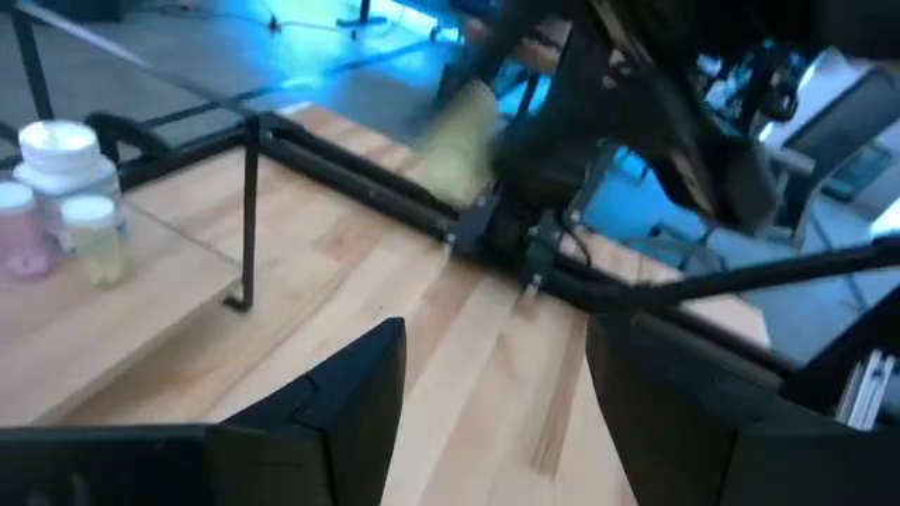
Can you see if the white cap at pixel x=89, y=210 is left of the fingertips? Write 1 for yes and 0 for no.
1
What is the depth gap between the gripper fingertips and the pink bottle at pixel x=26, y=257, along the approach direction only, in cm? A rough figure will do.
19cm
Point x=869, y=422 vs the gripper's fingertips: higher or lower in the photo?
Lower
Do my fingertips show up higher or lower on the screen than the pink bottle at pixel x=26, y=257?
Lower
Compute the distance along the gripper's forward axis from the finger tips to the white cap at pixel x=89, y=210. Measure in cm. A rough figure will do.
18cm
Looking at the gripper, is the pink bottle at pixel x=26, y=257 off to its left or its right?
Left
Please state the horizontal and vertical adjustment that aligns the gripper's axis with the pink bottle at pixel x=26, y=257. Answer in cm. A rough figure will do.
Left 30cm, then down 5cm
